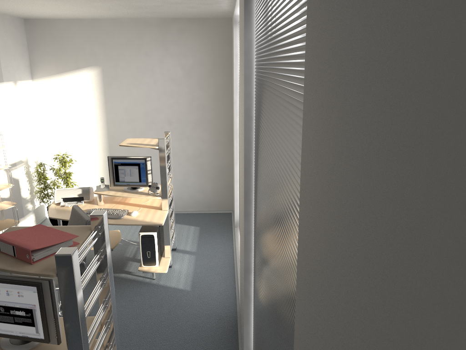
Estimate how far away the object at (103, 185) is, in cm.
485.5
